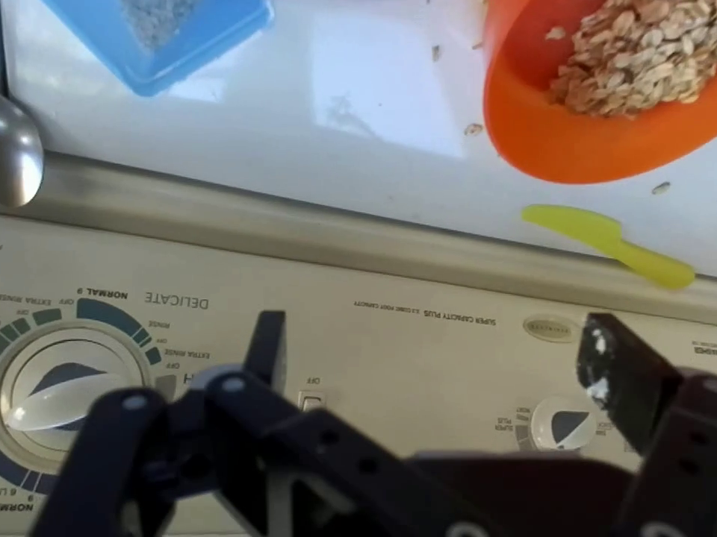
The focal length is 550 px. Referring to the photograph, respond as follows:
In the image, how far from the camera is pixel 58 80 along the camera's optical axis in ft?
0.78

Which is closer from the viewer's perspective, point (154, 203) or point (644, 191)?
point (154, 203)

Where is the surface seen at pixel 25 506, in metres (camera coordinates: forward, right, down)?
(0.246, -0.155, 0.111)

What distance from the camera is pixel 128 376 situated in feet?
0.87

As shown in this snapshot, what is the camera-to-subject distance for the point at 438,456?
0.317 feet

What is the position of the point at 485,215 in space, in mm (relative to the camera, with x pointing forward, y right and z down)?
(345, 79, -33)

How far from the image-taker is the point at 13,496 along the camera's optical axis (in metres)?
0.24

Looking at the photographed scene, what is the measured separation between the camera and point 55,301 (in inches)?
10.26

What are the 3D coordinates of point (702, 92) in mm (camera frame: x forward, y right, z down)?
(249, 150, -77)

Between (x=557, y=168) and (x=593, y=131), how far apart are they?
0.097 ft

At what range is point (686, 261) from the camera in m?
0.41

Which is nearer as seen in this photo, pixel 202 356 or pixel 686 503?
pixel 686 503

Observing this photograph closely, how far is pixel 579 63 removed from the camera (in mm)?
256

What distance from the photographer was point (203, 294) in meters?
0.29

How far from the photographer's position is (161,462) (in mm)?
108

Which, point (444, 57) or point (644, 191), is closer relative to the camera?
point (444, 57)

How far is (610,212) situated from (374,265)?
0.498 feet

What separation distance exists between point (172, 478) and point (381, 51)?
0.20m

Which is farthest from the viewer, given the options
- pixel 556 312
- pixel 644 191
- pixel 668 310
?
pixel 668 310

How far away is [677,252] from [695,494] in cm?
36.9

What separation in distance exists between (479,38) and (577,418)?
0.815 ft

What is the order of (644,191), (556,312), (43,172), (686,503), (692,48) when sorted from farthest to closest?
(556,312) > (644,191) > (43,172) > (692,48) > (686,503)

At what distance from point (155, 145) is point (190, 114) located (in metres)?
0.03
